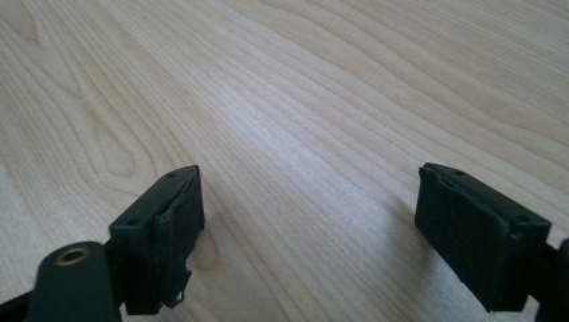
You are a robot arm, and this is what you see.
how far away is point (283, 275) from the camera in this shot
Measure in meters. 0.097 m.
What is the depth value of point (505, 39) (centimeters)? 15.4 cm.
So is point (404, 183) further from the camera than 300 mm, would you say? No.
